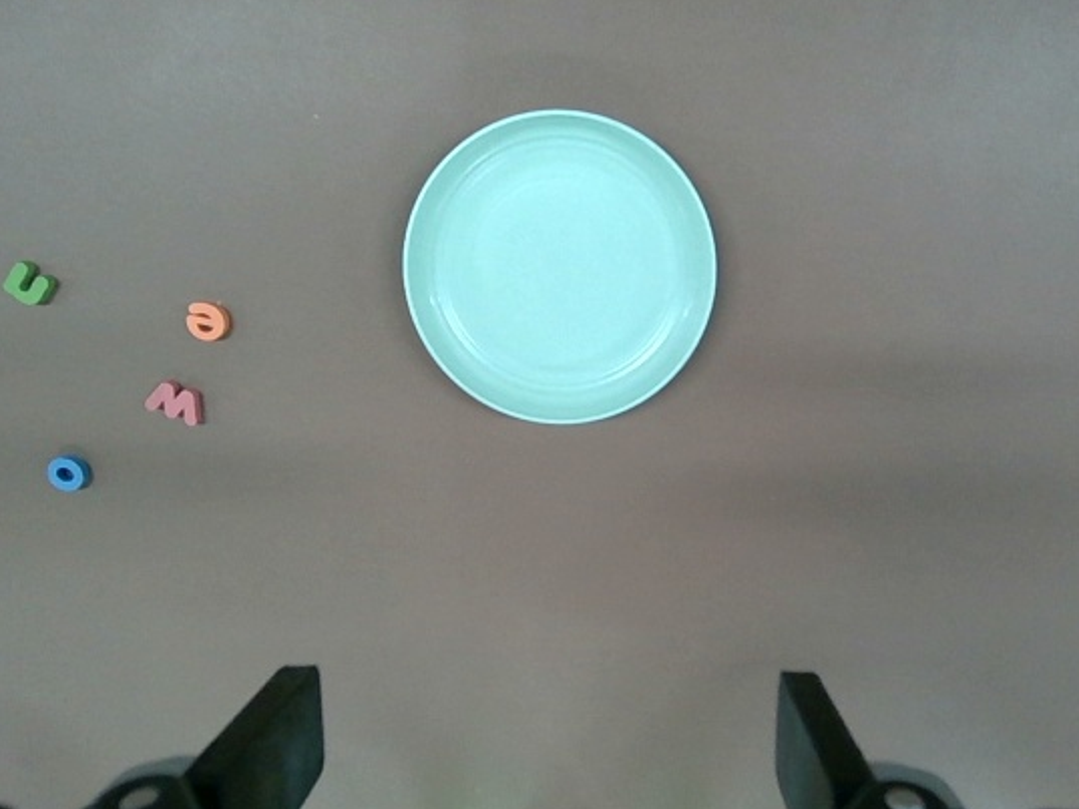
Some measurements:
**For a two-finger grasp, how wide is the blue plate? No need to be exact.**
8 inches

